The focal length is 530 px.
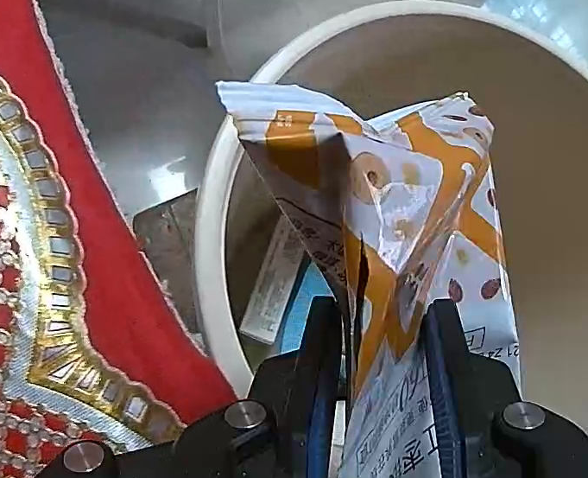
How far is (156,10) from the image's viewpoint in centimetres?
100.2

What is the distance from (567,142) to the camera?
0.295 metres

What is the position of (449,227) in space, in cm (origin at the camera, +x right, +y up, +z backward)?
(3.6, 0.2, -11.9)

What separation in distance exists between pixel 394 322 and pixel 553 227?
0.290 m

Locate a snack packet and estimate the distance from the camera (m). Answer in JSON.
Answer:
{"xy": [389, 246], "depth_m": 0.099}

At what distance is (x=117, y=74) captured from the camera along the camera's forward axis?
955mm

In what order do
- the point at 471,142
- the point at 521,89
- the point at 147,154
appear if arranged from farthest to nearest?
the point at 147,154
the point at 521,89
the point at 471,142

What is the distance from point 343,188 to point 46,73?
13.3 cm

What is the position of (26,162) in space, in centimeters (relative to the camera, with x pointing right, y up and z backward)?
(-8.3, 2.1, -14.7)

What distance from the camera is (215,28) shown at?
0.951 metres

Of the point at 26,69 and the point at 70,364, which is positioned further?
the point at 26,69

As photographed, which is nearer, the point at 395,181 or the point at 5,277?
the point at 395,181

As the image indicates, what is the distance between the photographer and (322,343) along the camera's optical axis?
0.328 feet

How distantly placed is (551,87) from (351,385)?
25.2cm

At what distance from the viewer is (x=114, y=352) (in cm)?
14.2

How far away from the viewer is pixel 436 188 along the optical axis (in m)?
0.110

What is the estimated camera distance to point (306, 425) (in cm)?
8.0
